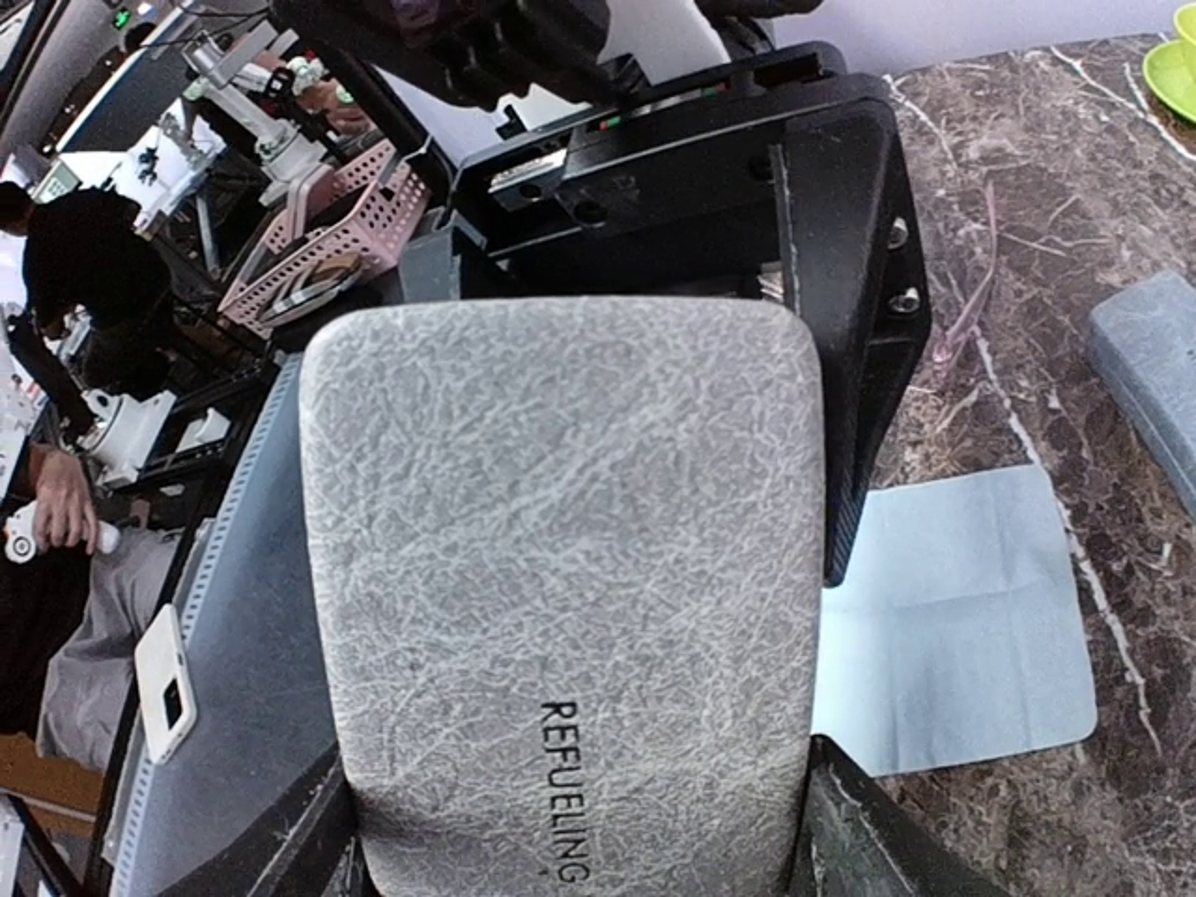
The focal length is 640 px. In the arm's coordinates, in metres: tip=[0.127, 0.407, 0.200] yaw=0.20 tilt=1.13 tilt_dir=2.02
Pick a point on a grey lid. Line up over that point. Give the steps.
Grey lid: pixel (559, 561)
Where the gripper would land: (582, 775)
Error right in the picture ≈ 0.015 m (measured in the arm's xy plane; from this camera angle, the point appears left of the landing spot)
Error up in the picture ≈ 0.020 m
Picture right, in the arm's axes = (cos(yaw), sin(yaw)) = (cos(0.20), sin(0.20)) = (0.980, 0.199)
Picture up, in the arm's axes = (-sin(yaw), cos(yaw)) = (-0.199, 0.980)
Move = error right × picture right + error up × picture up = 0.015 × (0.980, 0.199) + 0.020 × (-0.199, 0.980) = (0.011, 0.023) m
Target = tip + move = (0.127, 0.407) + (0.011, 0.023) = (0.138, 0.430) m
Length of the move = √(0.011² + 0.023²) = 0.025 m
Lined up before the move (within 0.02 m)? 0.025 ≥ 0.02, so no
